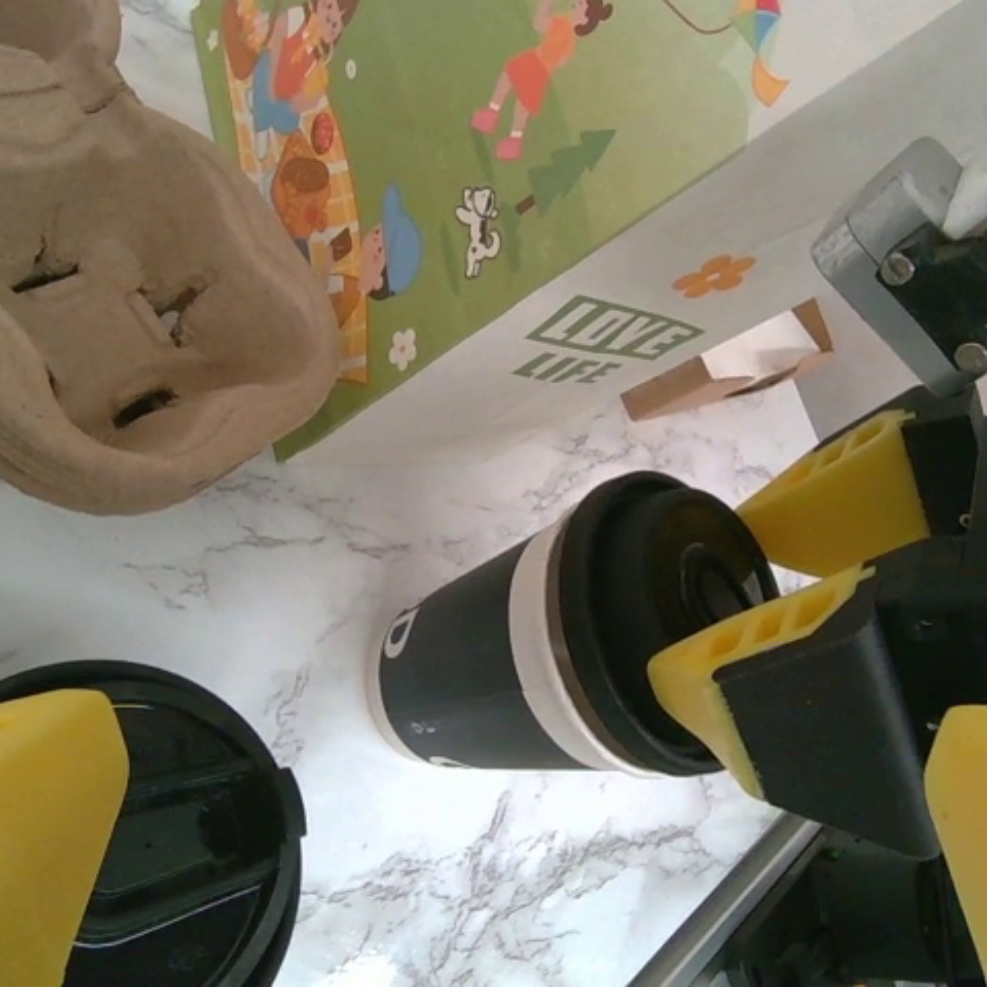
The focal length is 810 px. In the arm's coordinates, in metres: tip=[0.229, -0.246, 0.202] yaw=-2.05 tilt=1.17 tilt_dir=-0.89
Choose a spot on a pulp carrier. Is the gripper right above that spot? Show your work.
Pulp carrier: pixel (70, 311)
Going straight down, the gripper lands at: (174, 809)
Offset right in the image ≈ -0.042 m
Offset up in the image ≈ 0.138 m
Image right, in the arm's axes = (cos(yaw), sin(yaw)) = (cos(-2.05), sin(-2.05)) = (-0.461, -0.887)
Image up, in the arm's axes = (-sin(yaw), cos(yaw)) = (0.887, -0.461)
Move = offset right × image right + offset up × image up = -0.042 × (-0.461, -0.887) + 0.138 × (0.887, -0.461) = (0.142, -0.026) m
Goal = tip + move = (0.229, -0.246) + (0.142, -0.026) = (0.371, -0.272) m
Length of the move = √(0.142² + (-0.026)²) = 0.144 m
Lined up (within 0.02 m)? 0.144 ≥ 0.02, so no
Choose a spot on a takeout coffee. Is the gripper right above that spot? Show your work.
Takeout coffee: pixel (484, 667)
Going straight down, the gripper lands at: (174, 809)
Offset right in the image ≈ 0.086 m
Offset up in the image ≈ 0.048 m
Image right, in the arm's axes = (cos(yaw), sin(yaw)) = (cos(-2.05), sin(-2.05)) = (-0.461, -0.887)
Image up, in the arm's axes = (-sin(yaw), cos(yaw)) = (0.887, -0.461)
Move = offset right × image right + offset up × image up = 0.086 × (-0.461, -0.887) + 0.048 × (0.887, -0.461) = (0.003, -0.098) m
Goal = tip + move = (0.229, -0.246) + (0.003, -0.098) = (0.232, -0.344) m
Length of the move = √(0.003² + (-0.098)²) = 0.098 m
Lined up (within 0.02 m)? 0.098 ≥ 0.02, so no
